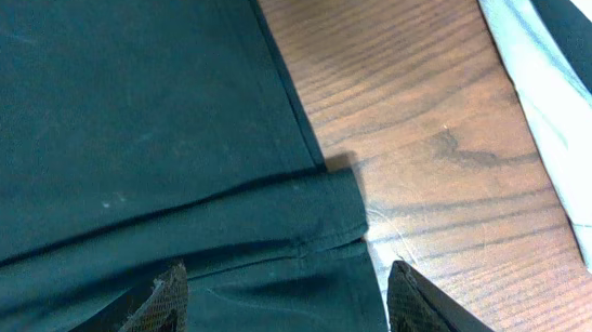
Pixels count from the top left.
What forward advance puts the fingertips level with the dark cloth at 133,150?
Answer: about 13.8 centimeters
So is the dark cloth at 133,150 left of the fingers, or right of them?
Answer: left
